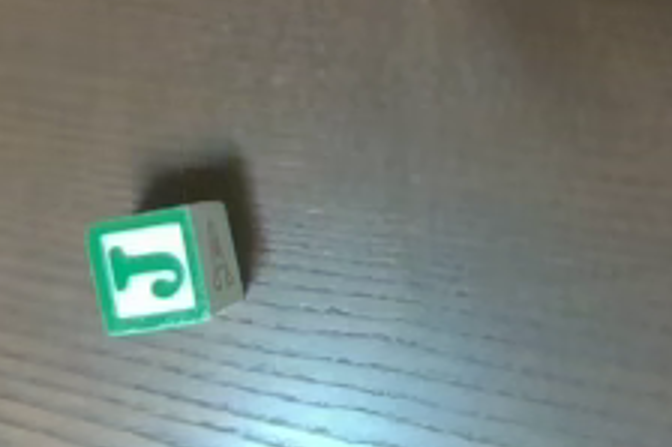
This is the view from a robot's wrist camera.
Query: Jaw opening for the green block at (166, 277)? A rough figure will do.
Result: about 0.04 m
Query: what is distance of the green block at (166, 277) to the camera
A rough figure will do.
Result: about 0.25 m
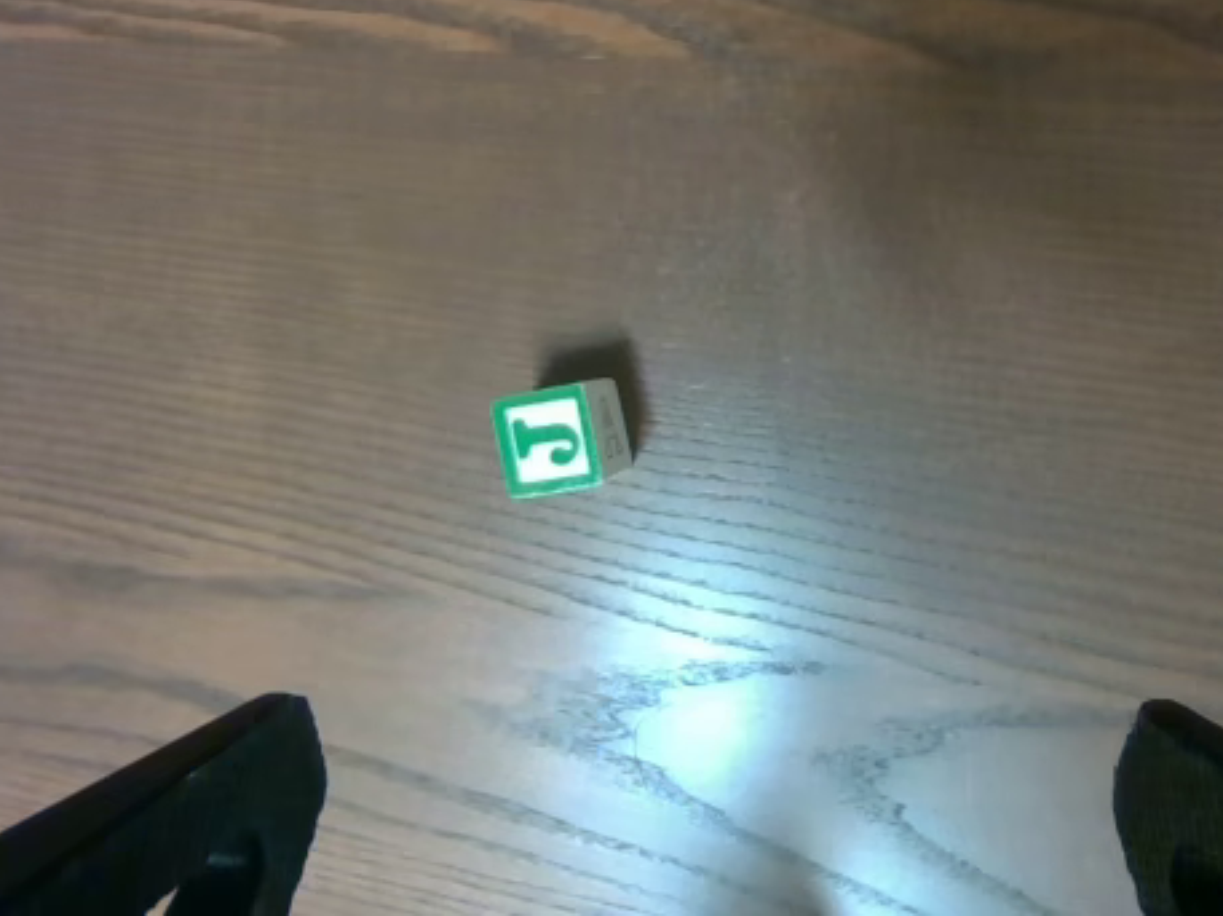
Query: what is distance of the green block at (563, 445) to the camera
A rough figure will do.
Result: about 0.25 m
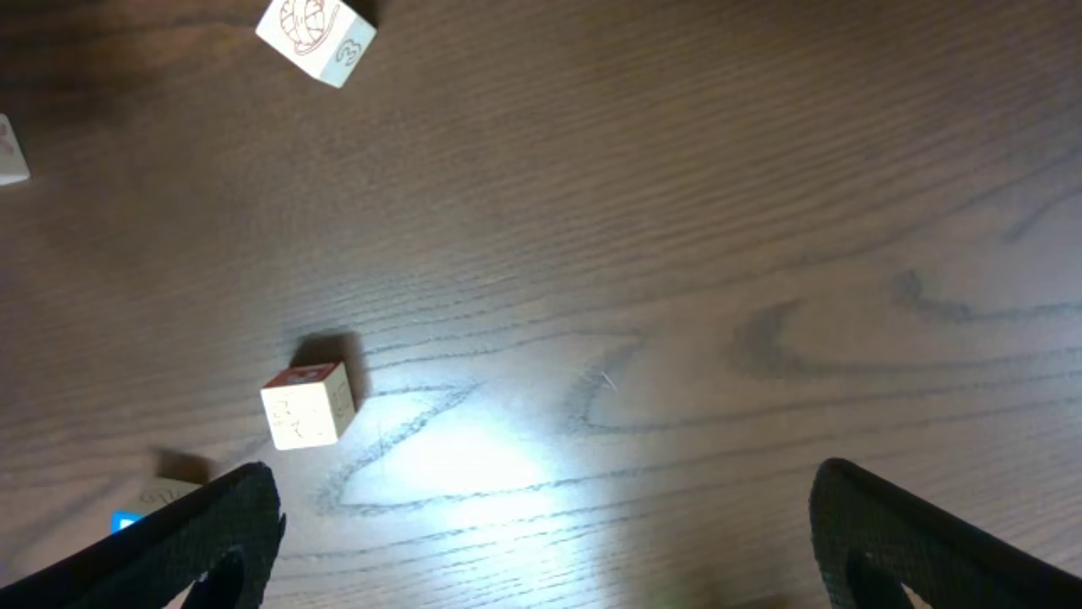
Query: what is distance of the pale block at (306, 395) to the camera
A rough figure will do.
Result: about 0.24 m
